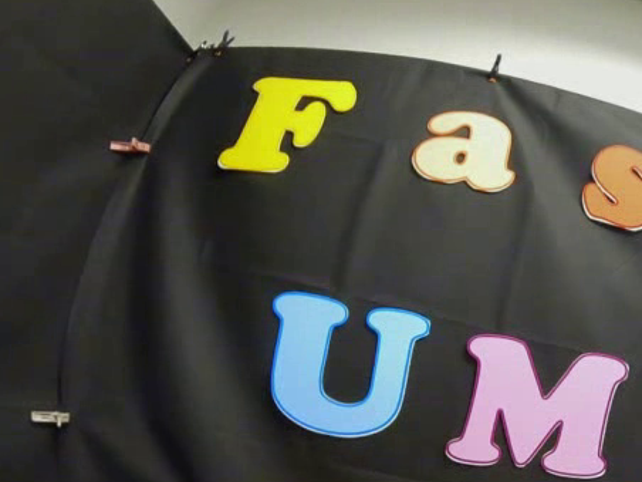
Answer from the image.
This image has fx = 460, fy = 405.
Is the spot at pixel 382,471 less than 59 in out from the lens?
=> Yes.
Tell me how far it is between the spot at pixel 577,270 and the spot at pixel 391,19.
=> Around 39.8 in.
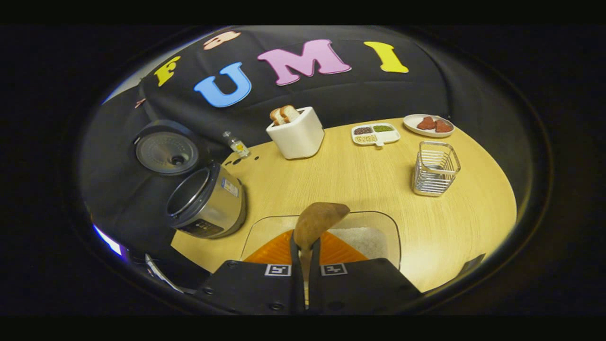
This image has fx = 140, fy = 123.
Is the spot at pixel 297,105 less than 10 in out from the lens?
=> No.
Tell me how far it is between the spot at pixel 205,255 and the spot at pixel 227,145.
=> Around 31.6 in.
